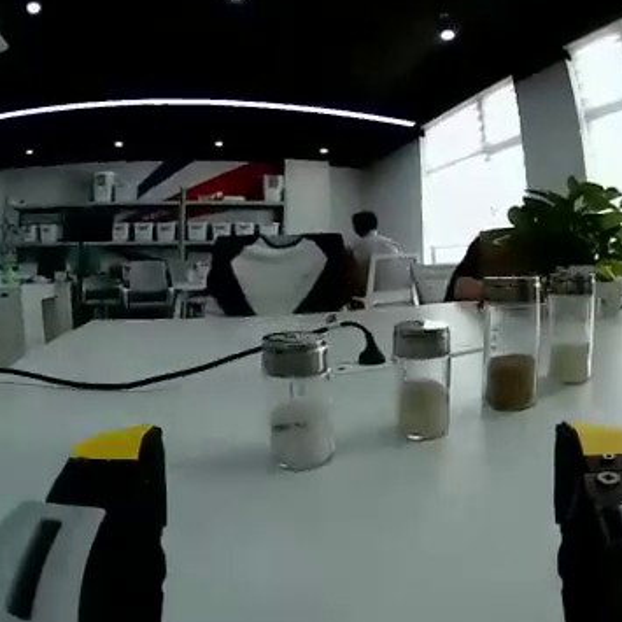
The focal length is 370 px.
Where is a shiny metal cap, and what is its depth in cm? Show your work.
Pixel: (289, 353)
Edges: (261, 354), (326, 354)
Span in pixels = 326 - 261 = 65 px
Actual span ≈ 4.1 cm
Distance from the camera = focal length * actual span / span in pixels = 370 * 4.1 / 65 = 23.3 cm
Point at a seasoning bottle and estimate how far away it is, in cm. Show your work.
Pixel: (423, 340)
Edges: (398, 381), (449, 381)
Span in pixels = 449 - 398 = 51 px
Actual span ≈ 3.8 cm
Distance from the camera = focal length * actual span / span in pixels = 370 * 3.8 / 51 = 27.6 cm
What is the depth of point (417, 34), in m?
2.77
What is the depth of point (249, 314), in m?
1.09
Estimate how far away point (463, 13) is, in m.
2.42
